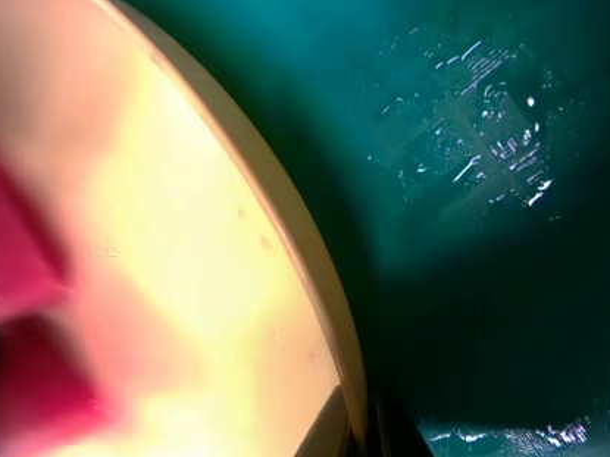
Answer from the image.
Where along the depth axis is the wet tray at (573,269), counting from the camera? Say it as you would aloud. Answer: seven centimetres
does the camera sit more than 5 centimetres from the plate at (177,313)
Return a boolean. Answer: true
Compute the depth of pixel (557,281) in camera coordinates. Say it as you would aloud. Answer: seven centimetres
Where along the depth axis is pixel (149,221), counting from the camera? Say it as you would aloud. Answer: eleven centimetres
